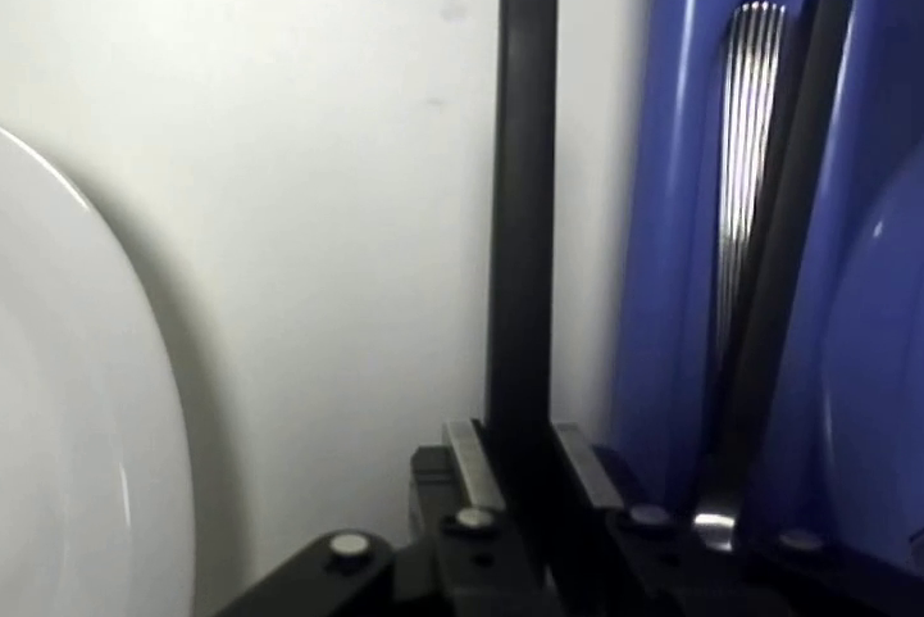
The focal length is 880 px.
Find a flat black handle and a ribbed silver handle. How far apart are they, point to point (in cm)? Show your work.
Flat black handle: at (524, 200), depth ≈ 16.6 cm
Ribbed silver handle: at (741, 162), depth ≈ 21.6 cm
Offset across the image ≈ 6.7 cm
Depth offset = 21.6 − 16.6 = 5.0 cm
Distance = √(offset across the image² + depth offset²) = √(6.7² + 5.0²) = 8.4 cm
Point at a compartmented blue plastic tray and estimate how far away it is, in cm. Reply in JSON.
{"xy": [667, 216], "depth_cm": 18.4}
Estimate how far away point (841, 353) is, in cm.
22.8
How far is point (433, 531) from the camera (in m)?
0.126
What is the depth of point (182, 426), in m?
0.220
